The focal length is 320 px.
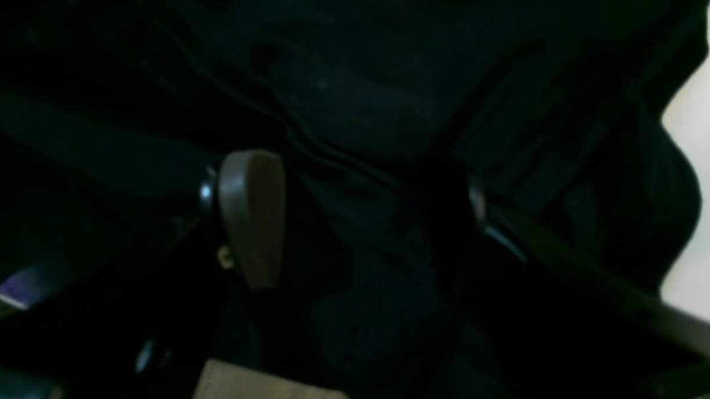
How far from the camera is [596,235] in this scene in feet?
0.34

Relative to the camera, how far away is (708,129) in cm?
11.2

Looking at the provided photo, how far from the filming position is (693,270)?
119 millimetres

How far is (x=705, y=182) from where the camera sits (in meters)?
0.12

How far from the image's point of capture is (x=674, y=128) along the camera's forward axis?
10.5 centimetres

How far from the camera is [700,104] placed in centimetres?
10.9

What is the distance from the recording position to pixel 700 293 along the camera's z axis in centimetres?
12.0
